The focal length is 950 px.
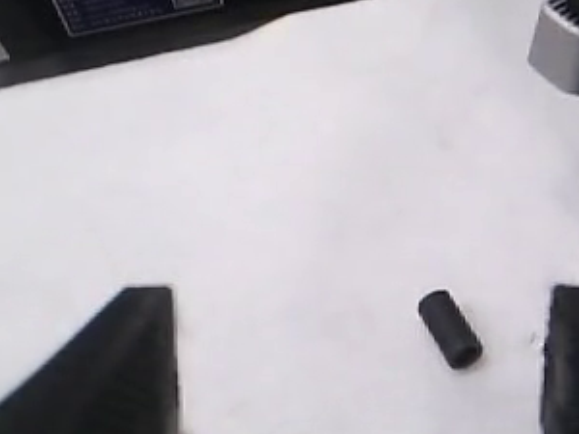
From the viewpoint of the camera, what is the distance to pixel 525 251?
0.478 metres

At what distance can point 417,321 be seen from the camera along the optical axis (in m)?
0.468

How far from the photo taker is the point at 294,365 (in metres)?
0.469

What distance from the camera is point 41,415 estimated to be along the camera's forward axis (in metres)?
0.089

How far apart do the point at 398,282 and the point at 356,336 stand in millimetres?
36

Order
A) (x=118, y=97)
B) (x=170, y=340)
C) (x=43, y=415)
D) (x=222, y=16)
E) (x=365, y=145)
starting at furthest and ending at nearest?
1. (x=222, y=16)
2. (x=118, y=97)
3. (x=365, y=145)
4. (x=170, y=340)
5. (x=43, y=415)

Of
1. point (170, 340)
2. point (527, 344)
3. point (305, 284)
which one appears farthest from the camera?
point (305, 284)

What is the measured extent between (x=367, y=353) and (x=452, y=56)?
0.210 metres

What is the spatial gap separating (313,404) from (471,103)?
203 millimetres

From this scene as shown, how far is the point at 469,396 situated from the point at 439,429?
0.021 m

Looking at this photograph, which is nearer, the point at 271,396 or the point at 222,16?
the point at 271,396

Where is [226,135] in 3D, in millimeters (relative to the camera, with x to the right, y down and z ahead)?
(-38, -49, 579)

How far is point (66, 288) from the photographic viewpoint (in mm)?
533

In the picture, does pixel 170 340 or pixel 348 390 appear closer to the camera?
pixel 170 340

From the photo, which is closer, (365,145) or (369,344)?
(369,344)

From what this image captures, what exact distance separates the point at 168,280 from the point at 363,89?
16.6cm

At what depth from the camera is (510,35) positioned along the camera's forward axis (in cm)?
57.9

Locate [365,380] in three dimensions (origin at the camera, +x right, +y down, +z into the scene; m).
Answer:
(0.036, 0.075, 0.455)

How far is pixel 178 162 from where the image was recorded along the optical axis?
574 mm

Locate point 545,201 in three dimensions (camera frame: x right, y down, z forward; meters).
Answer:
(0.134, -0.008, 0.495)

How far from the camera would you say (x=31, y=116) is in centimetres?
63.2

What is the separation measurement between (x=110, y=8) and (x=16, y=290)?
254 millimetres

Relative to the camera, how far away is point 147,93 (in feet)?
2.040
